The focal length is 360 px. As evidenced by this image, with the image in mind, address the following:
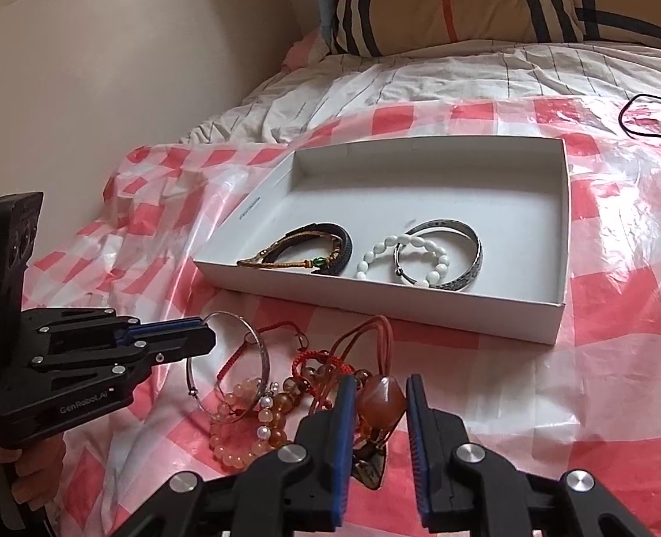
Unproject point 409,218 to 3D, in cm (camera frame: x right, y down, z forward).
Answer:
(6.4, -4.2, 28.7)

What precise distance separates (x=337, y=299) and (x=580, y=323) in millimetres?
153

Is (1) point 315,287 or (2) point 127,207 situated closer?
(1) point 315,287

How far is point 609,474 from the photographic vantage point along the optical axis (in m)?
0.100

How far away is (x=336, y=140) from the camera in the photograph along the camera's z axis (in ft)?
1.590

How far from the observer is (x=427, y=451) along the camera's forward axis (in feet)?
0.237

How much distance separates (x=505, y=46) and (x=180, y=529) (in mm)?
883

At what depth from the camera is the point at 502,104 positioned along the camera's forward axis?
0.407m

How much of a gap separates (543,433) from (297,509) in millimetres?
130

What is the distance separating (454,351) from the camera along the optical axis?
188mm

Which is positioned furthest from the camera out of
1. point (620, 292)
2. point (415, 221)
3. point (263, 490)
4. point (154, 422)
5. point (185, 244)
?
point (185, 244)

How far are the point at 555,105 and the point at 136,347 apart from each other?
0.510 m

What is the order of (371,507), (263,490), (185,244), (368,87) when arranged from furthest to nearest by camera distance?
(368,87)
(185,244)
(371,507)
(263,490)

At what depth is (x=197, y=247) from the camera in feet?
1.155

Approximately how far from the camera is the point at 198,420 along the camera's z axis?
20.5 cm

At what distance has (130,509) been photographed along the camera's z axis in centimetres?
14.1

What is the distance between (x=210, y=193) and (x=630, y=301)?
41.8cm

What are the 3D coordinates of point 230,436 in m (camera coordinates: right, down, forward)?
(-0.064, 0.100, 0.193)

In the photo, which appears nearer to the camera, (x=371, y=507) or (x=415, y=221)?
(x=371, y=507)

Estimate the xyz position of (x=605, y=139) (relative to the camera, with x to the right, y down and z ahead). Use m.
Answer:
(0.281, -0.147, 0.273)

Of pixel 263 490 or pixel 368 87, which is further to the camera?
pixel 368 87

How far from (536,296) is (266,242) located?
9.73 inches

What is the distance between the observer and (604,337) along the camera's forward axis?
0.144 m
